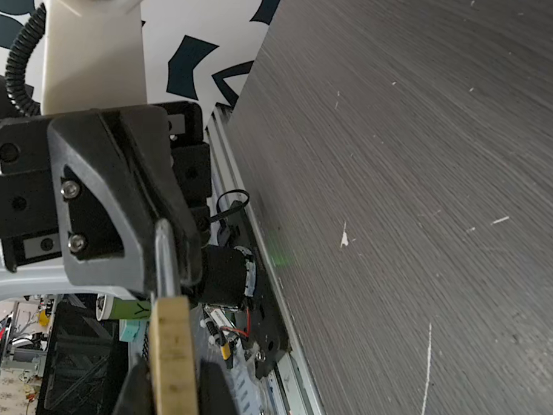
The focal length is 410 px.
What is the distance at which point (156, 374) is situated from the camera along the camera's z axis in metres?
0.08

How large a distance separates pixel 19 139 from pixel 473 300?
0.26 m

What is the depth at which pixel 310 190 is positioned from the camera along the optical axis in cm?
43.2

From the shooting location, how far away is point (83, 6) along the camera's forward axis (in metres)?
0.13

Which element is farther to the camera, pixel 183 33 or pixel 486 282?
pixel 183 33

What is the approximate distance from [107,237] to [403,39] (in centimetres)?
28.9

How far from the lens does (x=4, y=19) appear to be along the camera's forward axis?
0.49 metres

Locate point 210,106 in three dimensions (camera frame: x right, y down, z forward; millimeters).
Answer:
(-119, -167, 703)

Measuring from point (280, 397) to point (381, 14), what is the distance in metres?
0.34

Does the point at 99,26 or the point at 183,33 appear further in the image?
the point at 183,33

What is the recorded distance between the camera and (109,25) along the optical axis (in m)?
0.15

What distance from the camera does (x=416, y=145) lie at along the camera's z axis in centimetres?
32.8

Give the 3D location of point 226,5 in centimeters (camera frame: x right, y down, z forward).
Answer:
(-7.6, -29.0, 59.6)

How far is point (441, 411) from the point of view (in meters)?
0.29

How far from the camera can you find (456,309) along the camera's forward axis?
0.29 meters

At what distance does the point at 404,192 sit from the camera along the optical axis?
0.33 m

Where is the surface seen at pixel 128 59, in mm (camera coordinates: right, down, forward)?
(-64, -60, 163)

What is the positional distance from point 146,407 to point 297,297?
0.36 m

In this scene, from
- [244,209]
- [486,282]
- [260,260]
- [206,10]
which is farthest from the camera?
[206,10]

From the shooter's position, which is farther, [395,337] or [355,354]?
[355,354]

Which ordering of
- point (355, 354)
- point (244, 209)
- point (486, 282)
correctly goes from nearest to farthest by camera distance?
point (486, 282) < point (355, 354) < point (244, 209)

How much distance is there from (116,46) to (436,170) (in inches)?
9.17

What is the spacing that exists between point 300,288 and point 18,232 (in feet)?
0.98
